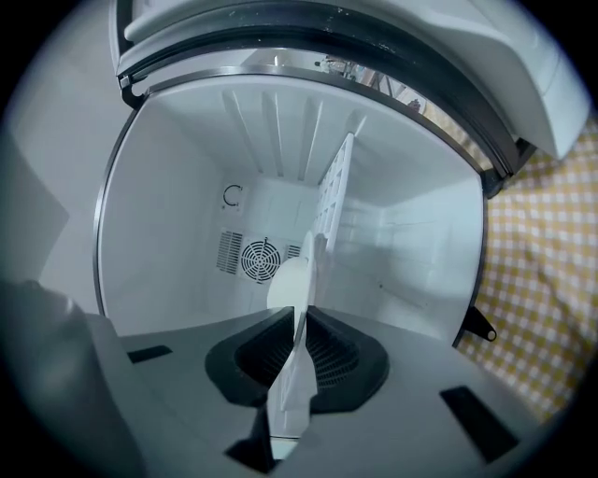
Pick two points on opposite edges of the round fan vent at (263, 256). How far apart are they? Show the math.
Real size ≈ 8.2 cm
Edge pixels: (246, 274), (274, 246)
Size in the image = √((274 - 246)² + (274 - 246)²) = 40 px
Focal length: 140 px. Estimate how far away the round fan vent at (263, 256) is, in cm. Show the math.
Depth = focal length · real size / size in the image = 140 · 8.2 / 40 = 28.7 cm
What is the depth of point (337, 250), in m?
0.290
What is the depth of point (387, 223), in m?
0.274
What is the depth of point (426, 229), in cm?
17.6
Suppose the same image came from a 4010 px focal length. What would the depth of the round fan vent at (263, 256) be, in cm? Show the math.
Depth = focal length · real size / size in the image = 4010 · 8.2 / 40 = 822.0 cm
